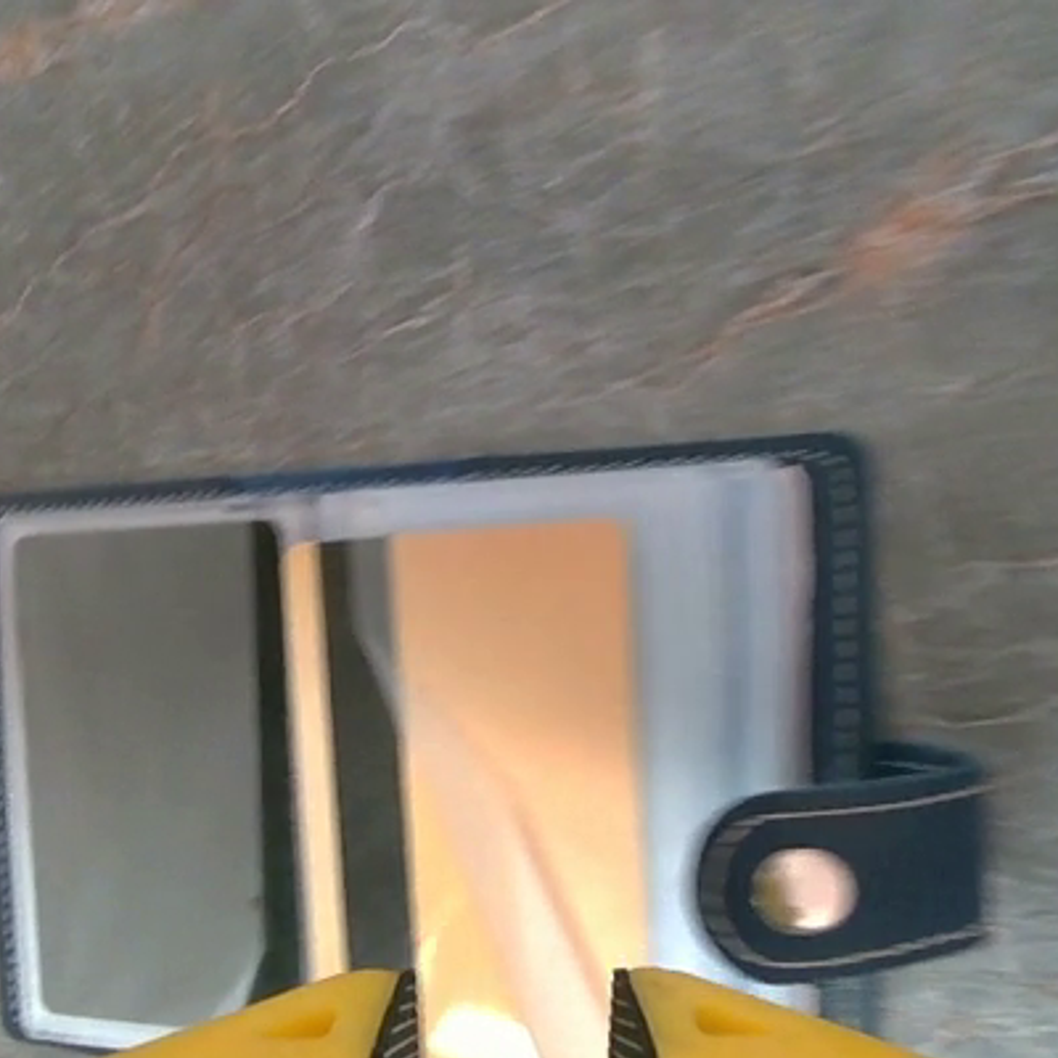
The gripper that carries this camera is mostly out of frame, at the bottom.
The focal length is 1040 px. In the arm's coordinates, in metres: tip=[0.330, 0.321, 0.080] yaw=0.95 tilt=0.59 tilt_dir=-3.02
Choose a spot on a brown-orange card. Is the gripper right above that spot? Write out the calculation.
Brown-orange card: at (501, 768)
Where the gripper would land: (670, 873)
Error right in the picture ≈ -0.026 m
Error up in the picture ≈ 0.012 m
Picture right, in the arm's axes = (cos(yaw), sin(yaw)) = (cos(0.95), sin(0.95)) = (0.582, 0.813)
Picture up, in the arm's axes = (-sin(yaw), cos(yaw)) = (-0.813, 0.582)
Move = error right × picture right + error up × picture up = -0.026 × (0.582, 0.813) + 0.012 × (-0.813, 0.582) = (-0.025, -0.014) m
Goal = tip + move = (0.330, 0.321) + (-0.025, -0.014) = (0.305, 0.307) m
Distance to move = √((-0.025)² + (-0.014)²) = 0.029 m
Lined up (within 0.02 m)? 0.029 ≥ 0.02, so no
